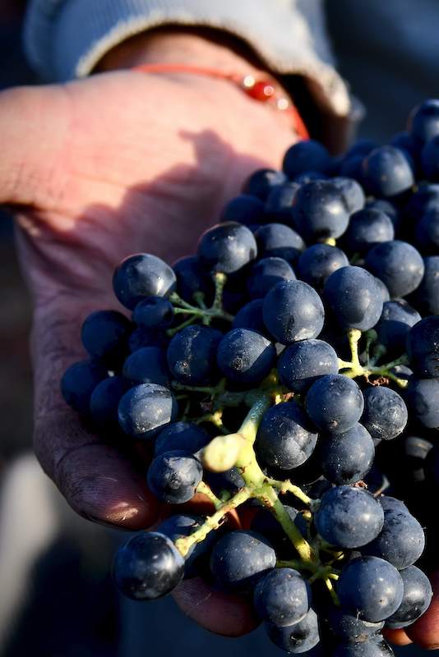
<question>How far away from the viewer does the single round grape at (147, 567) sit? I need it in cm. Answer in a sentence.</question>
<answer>The range from the camera to the single round grape at (147, 567) is 20.5 centimetres.</answer>
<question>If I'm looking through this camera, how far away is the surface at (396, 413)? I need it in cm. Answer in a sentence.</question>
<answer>The distance between the lens and the surface at (396, 413) is 22.5 centimetres.</answer>
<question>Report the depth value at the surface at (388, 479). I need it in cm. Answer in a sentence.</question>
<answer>The z-distance from the camera to the surface at (388, 479) is 25.4 centimetres.</answer>
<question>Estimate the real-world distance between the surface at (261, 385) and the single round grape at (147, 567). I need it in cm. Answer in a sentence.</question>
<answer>The estimated distance from the single round grape at (147, 567) to the surface at (261, 385) is 5.3 centimetres.</answer>
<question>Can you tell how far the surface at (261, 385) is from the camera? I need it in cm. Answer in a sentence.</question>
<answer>The camera sees the surface at (261, 385) at a depth of 23.2 centimetres.</answer>
